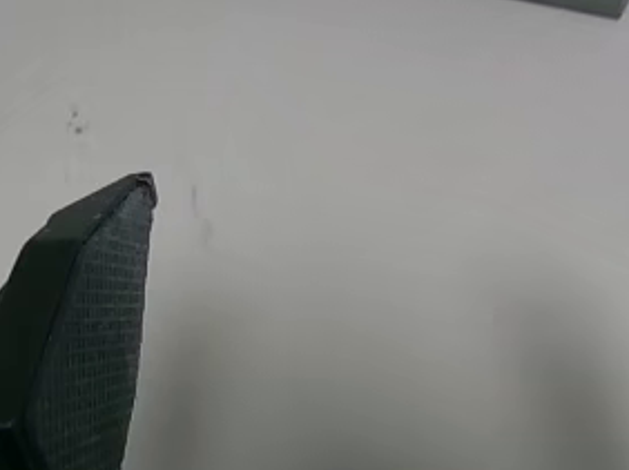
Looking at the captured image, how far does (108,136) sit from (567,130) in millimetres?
131

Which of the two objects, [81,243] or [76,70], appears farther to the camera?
[76,70]

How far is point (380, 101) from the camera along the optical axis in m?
0.257

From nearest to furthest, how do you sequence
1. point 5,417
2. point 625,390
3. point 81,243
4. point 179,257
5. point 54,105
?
point 5,417 < point 81,243 < point 625,390 < point 179,257 < point 54,105

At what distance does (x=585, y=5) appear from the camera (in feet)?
0.909

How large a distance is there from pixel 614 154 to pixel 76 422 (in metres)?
0.178

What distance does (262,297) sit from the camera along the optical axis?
0.210 meters

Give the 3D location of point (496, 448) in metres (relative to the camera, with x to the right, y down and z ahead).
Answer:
(0.036, 0.042, 0.178)

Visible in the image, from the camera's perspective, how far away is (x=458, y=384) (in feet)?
0.619

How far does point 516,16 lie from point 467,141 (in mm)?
65

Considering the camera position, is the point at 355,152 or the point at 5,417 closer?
the point at 5,417

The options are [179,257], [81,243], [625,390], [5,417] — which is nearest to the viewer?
[5,417]

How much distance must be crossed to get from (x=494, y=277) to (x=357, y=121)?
6.8cm

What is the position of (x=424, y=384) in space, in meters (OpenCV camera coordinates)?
(0.024, 0.031, 0.189)

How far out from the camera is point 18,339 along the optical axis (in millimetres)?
91

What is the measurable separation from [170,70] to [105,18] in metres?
0.043

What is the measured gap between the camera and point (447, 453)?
17.8cm

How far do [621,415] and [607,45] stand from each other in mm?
132

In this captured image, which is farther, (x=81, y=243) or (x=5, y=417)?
(x=81, y=243)

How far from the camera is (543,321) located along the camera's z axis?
198 millimetres

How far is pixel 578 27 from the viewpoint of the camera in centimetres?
27.4

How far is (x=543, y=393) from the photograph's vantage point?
0.185 meters

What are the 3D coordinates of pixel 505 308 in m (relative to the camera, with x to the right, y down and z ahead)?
(0.043, 0.016, 0.201)
